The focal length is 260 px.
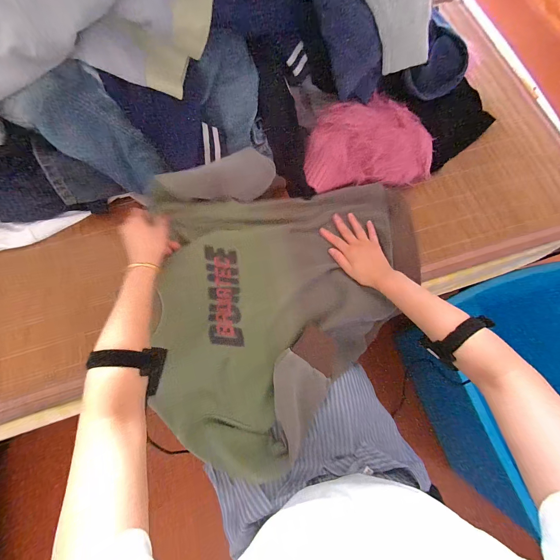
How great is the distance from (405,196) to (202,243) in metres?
0.43

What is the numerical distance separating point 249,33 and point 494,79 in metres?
0.60

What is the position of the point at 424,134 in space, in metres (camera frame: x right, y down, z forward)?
(0.281, -0.284, 0.507)

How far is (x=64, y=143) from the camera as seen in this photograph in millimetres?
416

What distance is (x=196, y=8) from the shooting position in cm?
35.6

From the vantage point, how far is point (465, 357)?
37.1 centimetres

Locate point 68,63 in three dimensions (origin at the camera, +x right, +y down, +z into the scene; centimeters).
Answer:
(-30.4, -31.1, 37.3)

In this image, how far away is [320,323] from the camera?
0.47 meters

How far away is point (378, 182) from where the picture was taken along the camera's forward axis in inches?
21.06

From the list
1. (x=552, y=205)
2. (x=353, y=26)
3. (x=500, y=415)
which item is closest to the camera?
(x=500, y=415)

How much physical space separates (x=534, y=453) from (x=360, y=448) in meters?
0.25

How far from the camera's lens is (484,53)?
2.079 ft

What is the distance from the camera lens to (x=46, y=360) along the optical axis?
0.49m

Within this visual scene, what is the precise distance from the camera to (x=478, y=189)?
0.57 metres

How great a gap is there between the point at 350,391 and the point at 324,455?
0.398 ft

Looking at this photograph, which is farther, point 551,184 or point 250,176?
point 551,184

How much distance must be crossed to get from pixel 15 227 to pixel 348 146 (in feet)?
2.22

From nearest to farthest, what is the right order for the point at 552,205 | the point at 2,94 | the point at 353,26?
the point at 2,94 → the point at 353,26 → the point at 552,205

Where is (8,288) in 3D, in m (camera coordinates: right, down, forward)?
(-0.554, 0.018, 0.530)

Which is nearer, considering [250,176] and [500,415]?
[500,415]

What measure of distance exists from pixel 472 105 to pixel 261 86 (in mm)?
450

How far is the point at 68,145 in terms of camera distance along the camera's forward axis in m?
0.42
